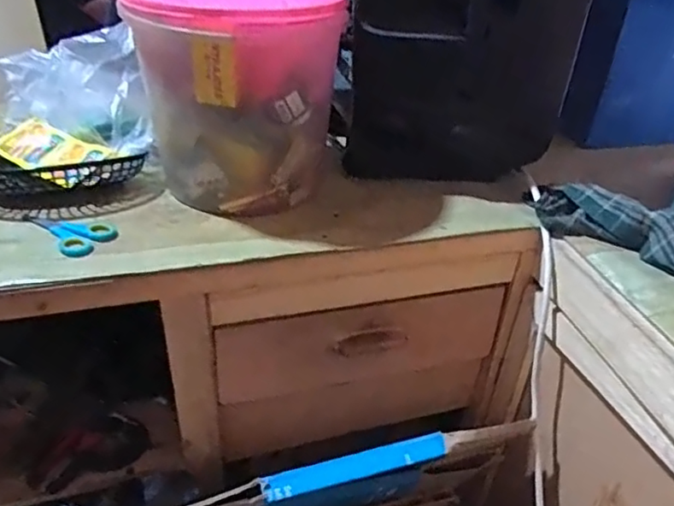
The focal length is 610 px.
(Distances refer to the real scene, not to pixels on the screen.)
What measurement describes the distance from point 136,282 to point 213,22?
0.290 m

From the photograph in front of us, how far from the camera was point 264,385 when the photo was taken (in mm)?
824

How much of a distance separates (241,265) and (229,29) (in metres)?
0.252

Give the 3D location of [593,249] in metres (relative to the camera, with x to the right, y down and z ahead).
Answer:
(0.330, -0.005, 0.757)

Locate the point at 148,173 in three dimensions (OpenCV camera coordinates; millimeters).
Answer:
(-252, -107, 860)

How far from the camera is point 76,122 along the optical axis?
36.15 inches

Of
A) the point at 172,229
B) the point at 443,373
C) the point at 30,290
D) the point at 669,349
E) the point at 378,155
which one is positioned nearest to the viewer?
the point at 669,349

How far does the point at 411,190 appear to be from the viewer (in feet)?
2.854

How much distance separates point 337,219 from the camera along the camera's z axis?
778 mm

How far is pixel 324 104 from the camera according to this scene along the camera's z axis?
0.792m

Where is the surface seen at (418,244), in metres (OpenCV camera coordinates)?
(0.105, -0.011, 0.773)

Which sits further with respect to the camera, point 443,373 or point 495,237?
point 443,373

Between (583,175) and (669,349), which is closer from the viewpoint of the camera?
(669,349)

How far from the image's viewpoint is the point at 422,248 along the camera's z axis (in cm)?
77.9

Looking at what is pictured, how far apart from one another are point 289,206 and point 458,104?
10.19 inches

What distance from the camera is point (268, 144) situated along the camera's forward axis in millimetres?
749

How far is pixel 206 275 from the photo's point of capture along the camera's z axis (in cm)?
71.0

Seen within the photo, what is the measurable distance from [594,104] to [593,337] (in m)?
0.434

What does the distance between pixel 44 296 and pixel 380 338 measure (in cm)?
39.7

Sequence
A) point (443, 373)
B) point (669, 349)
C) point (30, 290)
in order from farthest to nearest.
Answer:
point (443, 373) → point (30, 290) → point (669, 349)

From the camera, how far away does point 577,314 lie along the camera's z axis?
75.7 cm

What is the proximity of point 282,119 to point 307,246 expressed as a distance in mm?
152

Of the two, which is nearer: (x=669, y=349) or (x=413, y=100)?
(x=669, y=349)
